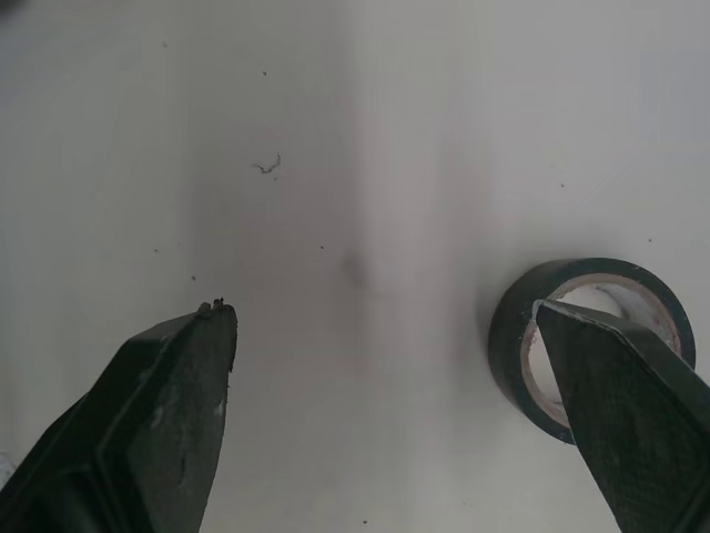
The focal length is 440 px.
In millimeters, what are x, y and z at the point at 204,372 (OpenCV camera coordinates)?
(-27, 19, 79)

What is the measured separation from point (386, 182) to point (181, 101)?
0.213ft

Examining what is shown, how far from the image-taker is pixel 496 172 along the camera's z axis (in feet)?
0.413

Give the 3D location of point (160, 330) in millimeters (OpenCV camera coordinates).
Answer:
(-33, 11, 74)

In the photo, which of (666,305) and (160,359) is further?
(666,305)

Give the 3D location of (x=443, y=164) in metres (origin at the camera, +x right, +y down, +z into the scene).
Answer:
(0.027, -0.030, 0.126)

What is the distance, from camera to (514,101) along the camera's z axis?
0.413 ft

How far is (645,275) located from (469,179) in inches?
2.11

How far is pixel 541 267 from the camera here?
0.403 feet

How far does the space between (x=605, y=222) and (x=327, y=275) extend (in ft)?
0.269

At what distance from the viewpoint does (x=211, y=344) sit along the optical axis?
3.24 inches

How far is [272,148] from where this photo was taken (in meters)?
0.127

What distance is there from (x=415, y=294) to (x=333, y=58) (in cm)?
7.3

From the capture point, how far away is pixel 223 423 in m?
0.089

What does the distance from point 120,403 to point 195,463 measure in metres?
0.021

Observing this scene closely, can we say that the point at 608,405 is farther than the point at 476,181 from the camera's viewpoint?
No

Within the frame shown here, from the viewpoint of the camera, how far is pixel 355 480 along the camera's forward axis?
0.124m

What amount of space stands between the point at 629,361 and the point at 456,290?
0.200ft

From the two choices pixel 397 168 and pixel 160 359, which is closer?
pixel 160 359

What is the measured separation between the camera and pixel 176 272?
127 mm

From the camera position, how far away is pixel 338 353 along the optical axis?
0.413 feet
